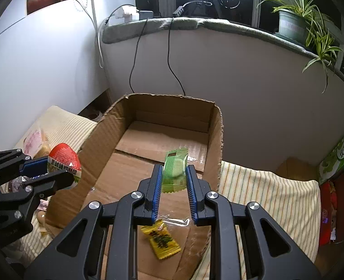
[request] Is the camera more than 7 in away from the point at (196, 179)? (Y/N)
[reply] N
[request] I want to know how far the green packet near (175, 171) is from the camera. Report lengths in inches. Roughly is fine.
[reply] 5 in
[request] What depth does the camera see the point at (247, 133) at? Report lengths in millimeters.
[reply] 498 mm
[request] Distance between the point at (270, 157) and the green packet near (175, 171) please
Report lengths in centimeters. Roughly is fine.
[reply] 62 cm
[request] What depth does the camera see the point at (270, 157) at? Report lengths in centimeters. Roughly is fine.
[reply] 53 cm
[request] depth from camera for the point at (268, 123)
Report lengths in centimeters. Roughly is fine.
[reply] 42 cm
